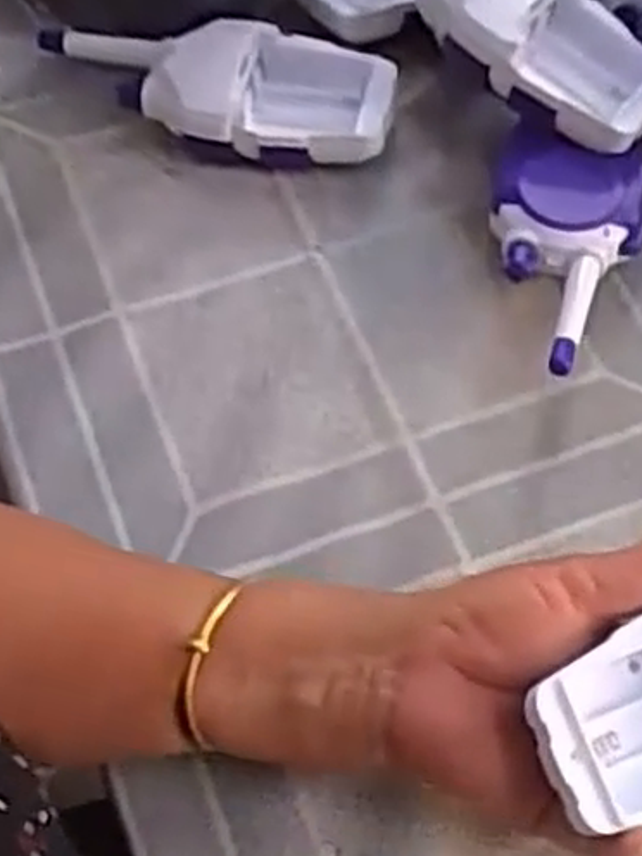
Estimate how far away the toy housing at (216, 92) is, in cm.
55.3
